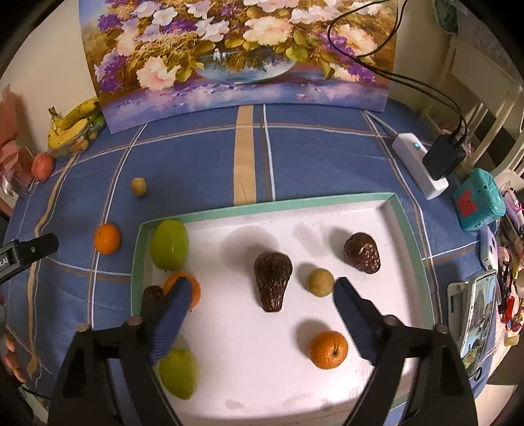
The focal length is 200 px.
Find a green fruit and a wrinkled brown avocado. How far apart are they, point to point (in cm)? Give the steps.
Green fruit: at (170, 243), depth ≈ 16.9 cm
Wrinkled brown avocado: at (273, 268), depth ≈ 16.2 cm
Offset across the image ≈ 9.5 cm
Depth offset = 16.9 - 16.2 = 0.7 cm
Straight-line distance = sqrt(offset across the image^2 + depth offset^2) = sqrt(9.5^2 + 0.7^2) = 9.5 cm
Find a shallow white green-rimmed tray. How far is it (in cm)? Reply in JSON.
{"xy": [259, 376], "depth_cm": 14.7}
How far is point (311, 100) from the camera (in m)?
0.306
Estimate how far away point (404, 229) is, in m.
0.182
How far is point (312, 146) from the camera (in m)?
0.259
